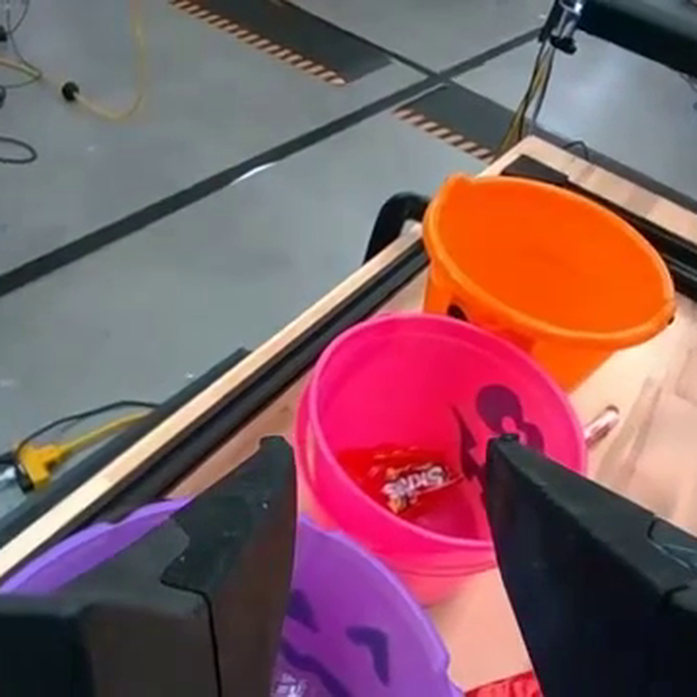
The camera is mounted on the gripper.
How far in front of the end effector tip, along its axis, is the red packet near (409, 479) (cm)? 25.0 centimeters or so.
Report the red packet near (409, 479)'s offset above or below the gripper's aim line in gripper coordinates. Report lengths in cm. Shift 15.5 centimeters down.
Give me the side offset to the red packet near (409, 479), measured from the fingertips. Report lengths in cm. It's 3.5 centimeters right.
